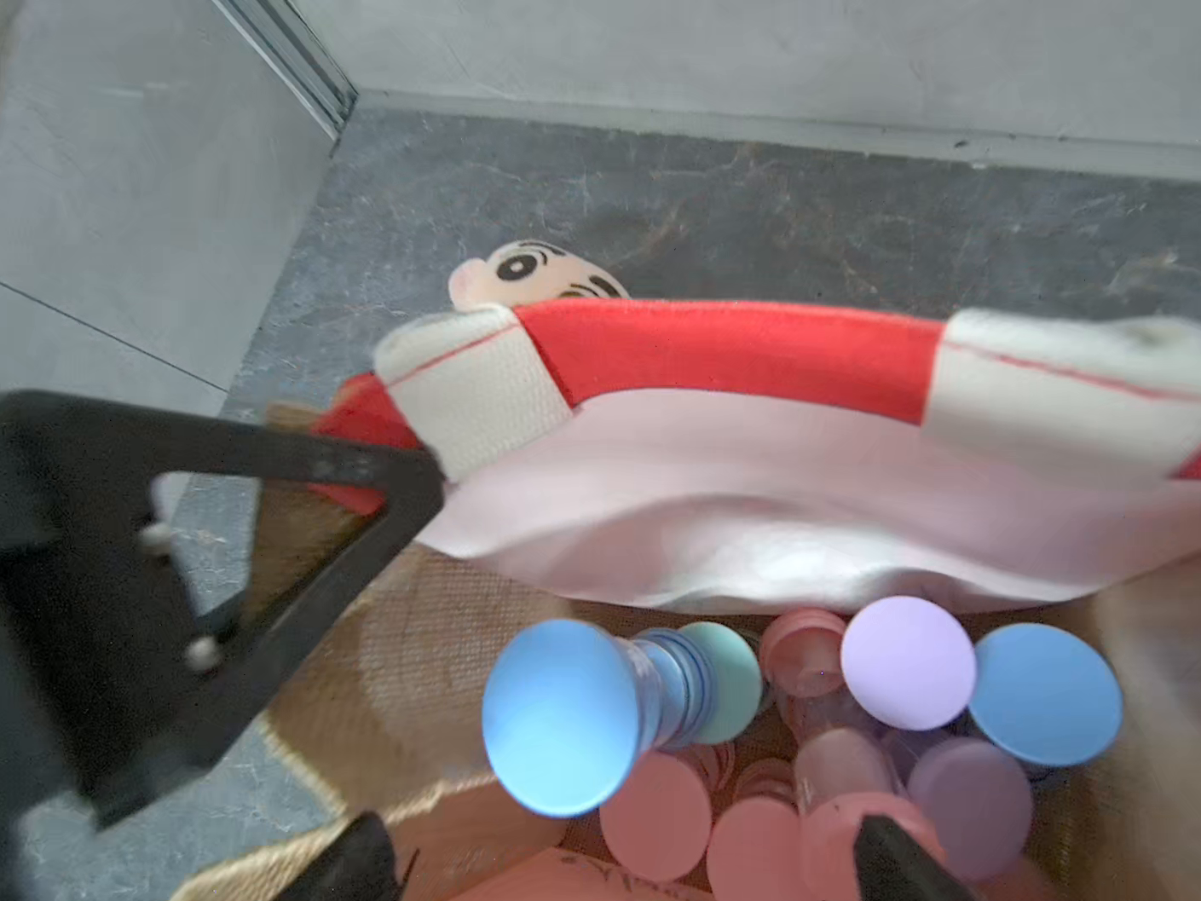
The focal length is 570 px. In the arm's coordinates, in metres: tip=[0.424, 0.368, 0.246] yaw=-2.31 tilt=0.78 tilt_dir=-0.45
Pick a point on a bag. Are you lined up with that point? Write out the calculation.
Bag: at (823, 420)
Going straight down, the gripper lands at: (757, 736)
Error right in the picture ~ 0.036 m
Error up in the picture ~ 0.079 m
Picture right, in the arm's axes = (cos(yaw), sin(yaw)) = (cos(-2.31), sin(-2.31)) = (-0.674, -0.739)
Picture up, in the arm's axes = (-sin(yaw), cos(yaw)) = (0.739, -0.674)
Move = error right * picture right + error up * picture up = 0.036 * (-0.674, -0.739) + 0.079 * (0.739, -0.674) = (0.034, -0.080) m
New position = tip + move = (0.424, 0.368) + (0.034, -0.080) = (0.458, 0.288) m
Length of the move = sqrt(0.034**2 + (-0.080)**2) = 0.087 m
Lined up (within 0.02 m)? 0.087 >= 0.02, so no
